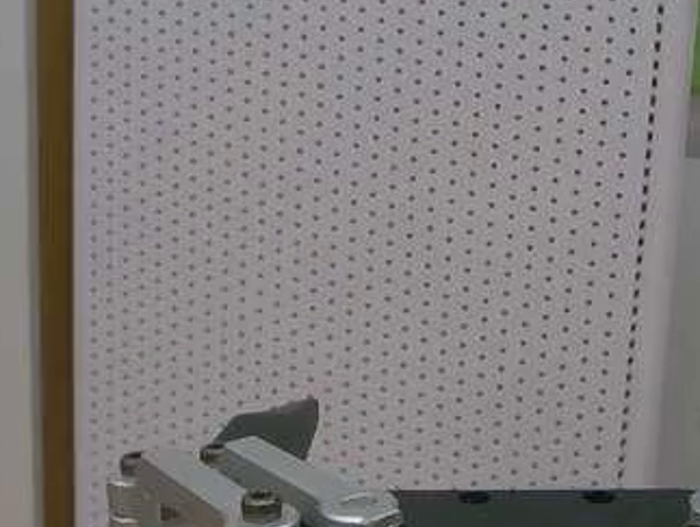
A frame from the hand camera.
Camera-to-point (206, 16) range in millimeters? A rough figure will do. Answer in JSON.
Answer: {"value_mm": 602}
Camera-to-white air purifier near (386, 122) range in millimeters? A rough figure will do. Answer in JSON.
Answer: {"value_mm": 568}
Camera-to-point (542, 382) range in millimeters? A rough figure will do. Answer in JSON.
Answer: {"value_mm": 557}
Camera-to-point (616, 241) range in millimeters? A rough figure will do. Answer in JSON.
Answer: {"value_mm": 525}
